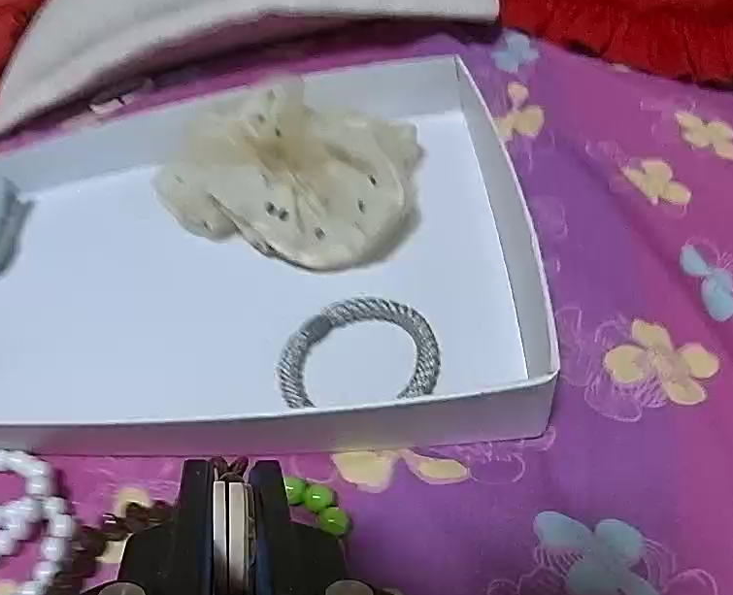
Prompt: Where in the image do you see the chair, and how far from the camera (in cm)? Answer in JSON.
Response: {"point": null, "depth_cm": null}

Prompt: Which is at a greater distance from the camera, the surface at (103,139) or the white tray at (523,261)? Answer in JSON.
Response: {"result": "surface at (103,139)"}

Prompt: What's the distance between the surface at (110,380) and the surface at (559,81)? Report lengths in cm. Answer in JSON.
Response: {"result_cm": 30}

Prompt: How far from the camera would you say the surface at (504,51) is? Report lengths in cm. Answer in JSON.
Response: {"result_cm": 36}

